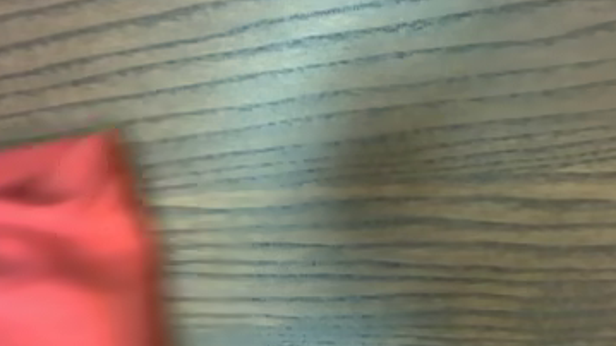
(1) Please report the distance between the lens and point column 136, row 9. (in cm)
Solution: Around 20.2 centimetres.
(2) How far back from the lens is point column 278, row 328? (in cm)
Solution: Around 21.7 centimetres.
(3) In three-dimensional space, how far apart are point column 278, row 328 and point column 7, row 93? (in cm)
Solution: Around 13.1 centimetres.
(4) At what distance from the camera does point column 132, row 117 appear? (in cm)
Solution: Around 20.9 centimetres.
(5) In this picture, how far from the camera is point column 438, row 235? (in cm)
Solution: Around 20.5 centimetres.
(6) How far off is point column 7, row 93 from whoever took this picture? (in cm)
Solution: Around 21.2 centimetres.
